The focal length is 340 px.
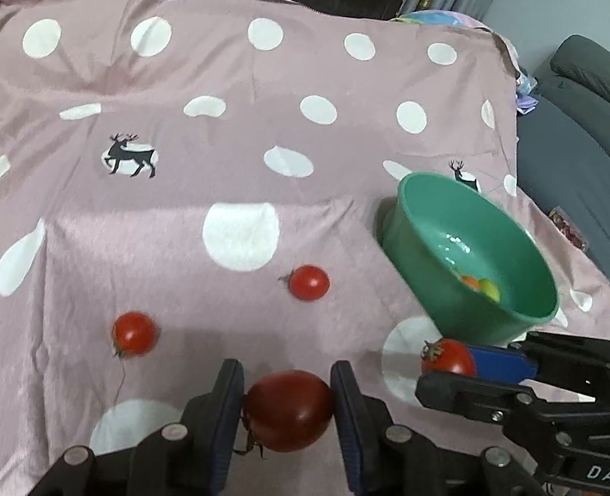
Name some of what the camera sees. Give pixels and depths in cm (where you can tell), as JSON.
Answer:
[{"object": "bright red tomato", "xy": [449, 358], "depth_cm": 13.7}, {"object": "dark red tomato", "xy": [290, 411], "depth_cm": 9.7}, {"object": "pink dotted cloth", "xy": [127, 235], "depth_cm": 23.1}, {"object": "green bowl", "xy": [432, 235]}]

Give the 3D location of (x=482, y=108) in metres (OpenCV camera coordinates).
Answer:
(0.386, -0.315, 0.614)

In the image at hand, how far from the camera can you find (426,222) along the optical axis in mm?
385

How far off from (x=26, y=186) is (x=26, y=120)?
0.184 m

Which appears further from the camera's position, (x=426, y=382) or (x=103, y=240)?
(x=103, y=240)

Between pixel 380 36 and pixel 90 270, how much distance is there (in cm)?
69.4

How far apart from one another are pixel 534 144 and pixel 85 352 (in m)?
0.986

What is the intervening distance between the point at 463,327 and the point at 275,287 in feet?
0.524

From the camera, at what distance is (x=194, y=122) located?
0.440 metres

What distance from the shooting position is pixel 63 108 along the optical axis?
1.244 ft

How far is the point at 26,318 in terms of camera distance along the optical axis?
0.145m

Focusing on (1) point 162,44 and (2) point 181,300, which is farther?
(1) point 162,44

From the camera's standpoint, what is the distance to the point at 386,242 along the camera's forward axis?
0.307m

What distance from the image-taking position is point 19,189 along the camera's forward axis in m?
0.242

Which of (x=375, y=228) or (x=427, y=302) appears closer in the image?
(x=427, y=302)

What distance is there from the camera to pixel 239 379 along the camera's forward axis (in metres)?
0.108

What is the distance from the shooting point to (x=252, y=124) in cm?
47.5

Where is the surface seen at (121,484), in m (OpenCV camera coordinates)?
(-0.043, 0.054, 0.054)
